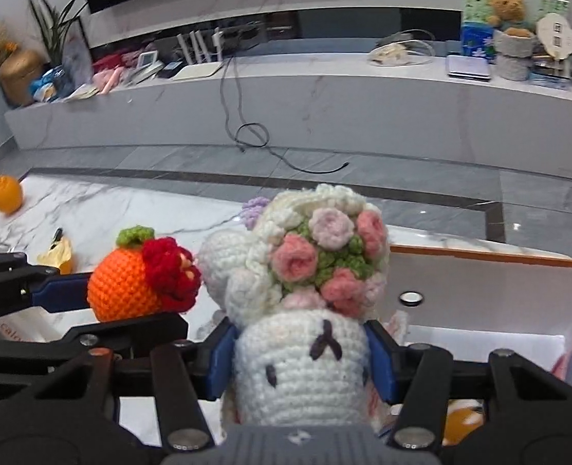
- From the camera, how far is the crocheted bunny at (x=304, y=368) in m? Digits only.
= 0.11
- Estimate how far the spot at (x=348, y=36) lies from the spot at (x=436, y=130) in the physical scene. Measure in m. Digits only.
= 0.54
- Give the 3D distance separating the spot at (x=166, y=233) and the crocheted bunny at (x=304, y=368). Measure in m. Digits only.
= 0.49
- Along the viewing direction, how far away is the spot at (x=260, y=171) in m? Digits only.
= 1.38
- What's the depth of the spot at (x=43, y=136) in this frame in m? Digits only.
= 1.96
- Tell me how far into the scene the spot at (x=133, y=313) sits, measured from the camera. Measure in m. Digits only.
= 0.15
